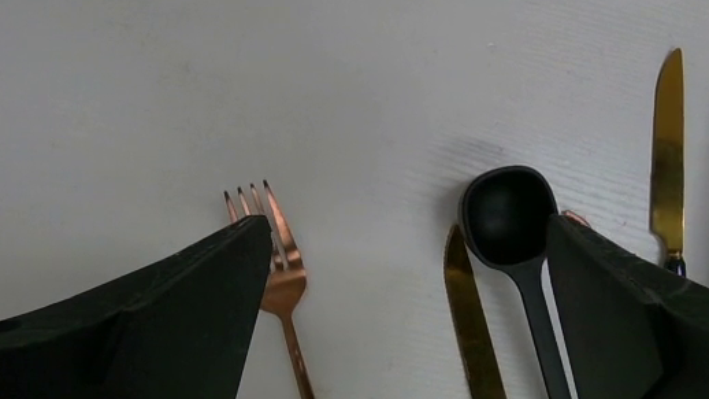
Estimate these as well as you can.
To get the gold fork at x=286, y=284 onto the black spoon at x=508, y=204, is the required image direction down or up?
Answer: Up
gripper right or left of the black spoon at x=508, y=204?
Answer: Left
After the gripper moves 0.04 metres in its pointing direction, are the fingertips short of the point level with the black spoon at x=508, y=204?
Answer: Yes
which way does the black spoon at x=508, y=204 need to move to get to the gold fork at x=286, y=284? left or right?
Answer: Left
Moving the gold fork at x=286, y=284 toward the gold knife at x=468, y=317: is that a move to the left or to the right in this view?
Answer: Right
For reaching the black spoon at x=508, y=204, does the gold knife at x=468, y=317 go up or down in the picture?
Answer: Up
